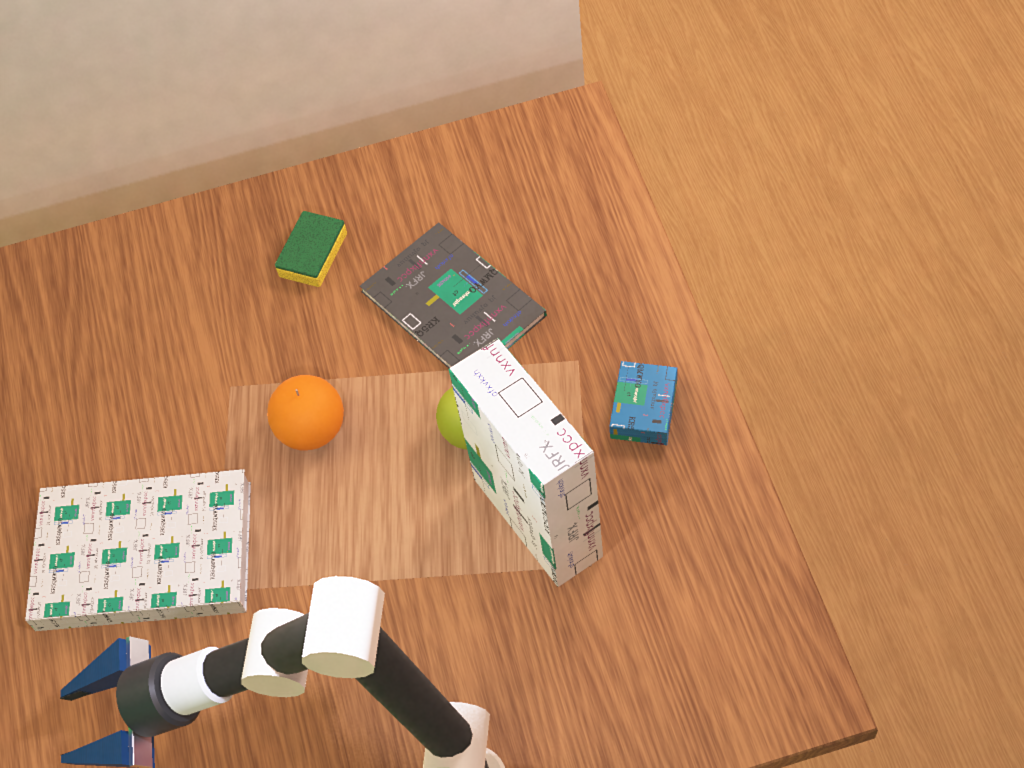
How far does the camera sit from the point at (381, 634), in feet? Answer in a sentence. It's about 3.9 feet away.
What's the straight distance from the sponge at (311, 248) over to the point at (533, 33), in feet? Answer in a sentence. It comes to 1.5 feet.
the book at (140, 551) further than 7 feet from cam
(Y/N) N
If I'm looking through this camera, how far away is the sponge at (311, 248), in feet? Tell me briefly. About 6.1 feet.
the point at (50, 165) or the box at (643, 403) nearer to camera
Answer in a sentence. The box at (643, 403) is closer to the camera.
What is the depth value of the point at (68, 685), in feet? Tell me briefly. 4.8 feet.
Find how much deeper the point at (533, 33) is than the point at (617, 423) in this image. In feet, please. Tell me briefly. 1.2 feet behind.
